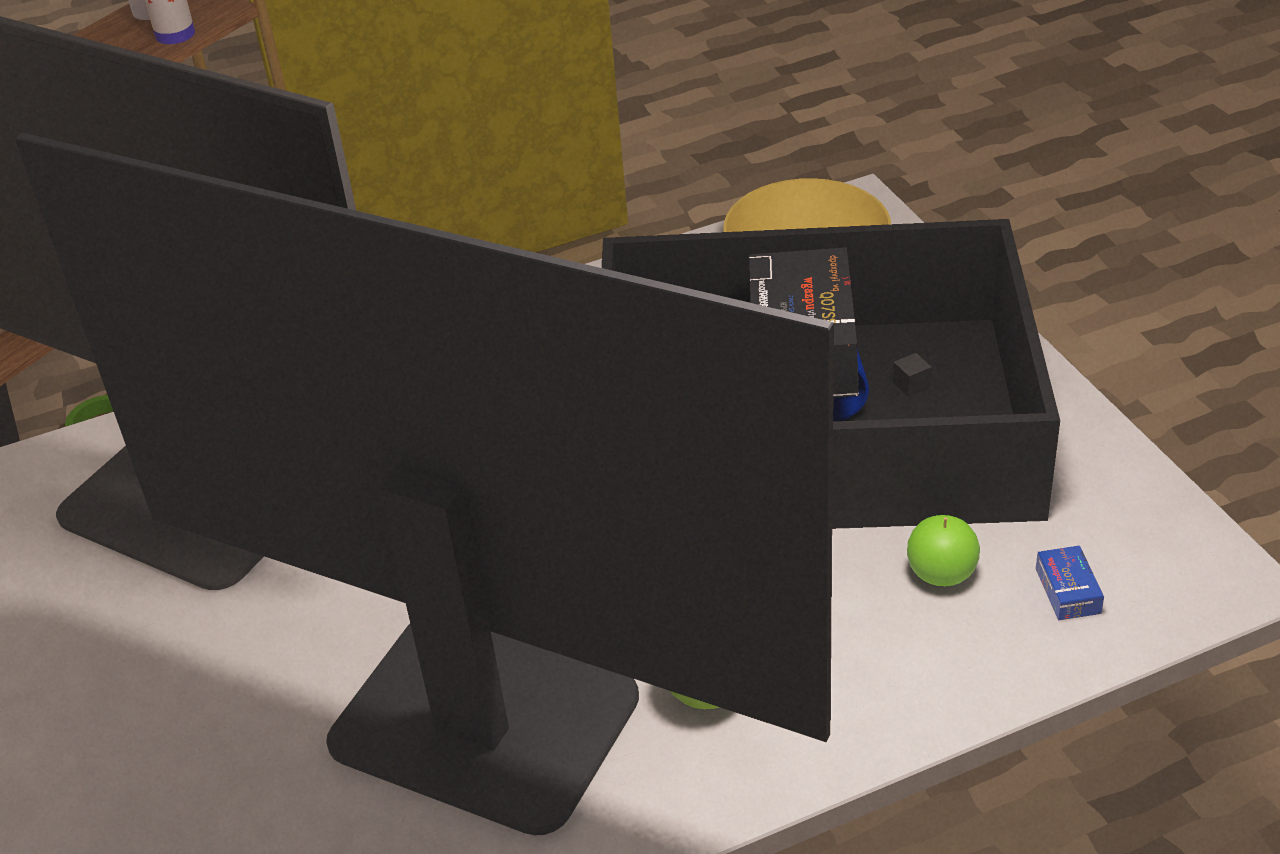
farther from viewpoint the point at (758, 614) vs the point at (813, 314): the point at (813, 314)
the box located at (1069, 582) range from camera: 144 centimetres
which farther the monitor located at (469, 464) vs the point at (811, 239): the point at (811, 239)
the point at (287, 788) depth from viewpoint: 136 centimetres
